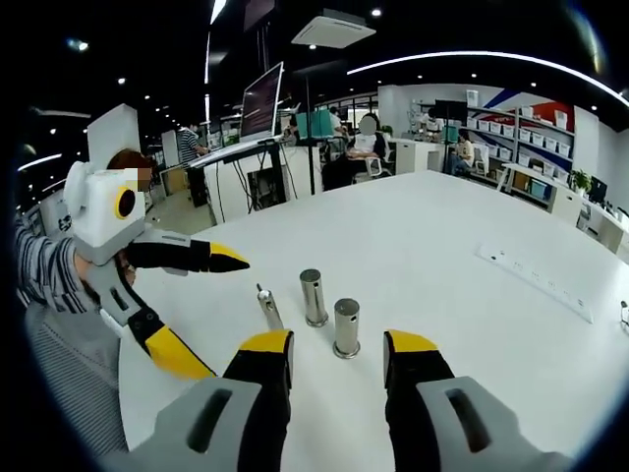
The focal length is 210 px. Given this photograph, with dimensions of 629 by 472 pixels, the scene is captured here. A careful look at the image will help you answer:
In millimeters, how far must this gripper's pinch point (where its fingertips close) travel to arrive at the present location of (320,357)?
71

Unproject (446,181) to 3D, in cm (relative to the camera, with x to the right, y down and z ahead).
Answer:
(49.1, -24.0, 72.5)

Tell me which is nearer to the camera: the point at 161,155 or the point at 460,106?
the point at 460,106

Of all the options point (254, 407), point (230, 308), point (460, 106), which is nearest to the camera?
point (254, 407)

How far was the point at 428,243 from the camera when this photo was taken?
0.339m

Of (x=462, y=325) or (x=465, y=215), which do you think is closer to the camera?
(x=462, y=325)

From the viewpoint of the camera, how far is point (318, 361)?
0.172 metres

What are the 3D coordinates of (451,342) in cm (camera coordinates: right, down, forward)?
(13.0, 10.7, 16.9)

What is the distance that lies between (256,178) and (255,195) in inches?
7.24

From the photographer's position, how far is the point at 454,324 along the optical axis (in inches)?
7.38

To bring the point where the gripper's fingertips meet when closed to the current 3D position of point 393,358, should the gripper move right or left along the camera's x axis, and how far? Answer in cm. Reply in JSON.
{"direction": "right", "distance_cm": 2.4}

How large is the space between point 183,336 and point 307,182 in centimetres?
199.2

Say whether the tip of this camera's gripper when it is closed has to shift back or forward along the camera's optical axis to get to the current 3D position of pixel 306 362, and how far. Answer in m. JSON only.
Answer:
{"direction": "forward", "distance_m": 0.046}

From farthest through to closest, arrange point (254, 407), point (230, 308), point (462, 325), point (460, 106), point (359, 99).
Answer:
point (359, 99) > point (460, 106) > point (230, 308) > point (462, 325) > point (254, 407)

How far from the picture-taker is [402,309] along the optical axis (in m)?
0.220

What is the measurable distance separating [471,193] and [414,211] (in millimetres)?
351

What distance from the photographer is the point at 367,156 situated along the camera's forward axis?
2.217 metres

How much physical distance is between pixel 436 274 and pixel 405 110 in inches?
234.15

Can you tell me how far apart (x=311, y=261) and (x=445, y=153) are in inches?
148.51

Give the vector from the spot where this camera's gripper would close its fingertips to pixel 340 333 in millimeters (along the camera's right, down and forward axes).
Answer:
(7, 14, 31)

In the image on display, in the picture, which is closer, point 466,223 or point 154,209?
point 466,223

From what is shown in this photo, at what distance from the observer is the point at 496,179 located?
318.8cm

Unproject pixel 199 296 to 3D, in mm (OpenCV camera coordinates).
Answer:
(-183, 81, 249)

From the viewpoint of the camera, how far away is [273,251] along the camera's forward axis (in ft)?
1.134

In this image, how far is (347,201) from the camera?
53.5cm

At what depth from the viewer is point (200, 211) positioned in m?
2.702

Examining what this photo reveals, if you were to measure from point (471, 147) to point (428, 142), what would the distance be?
924 millimetres
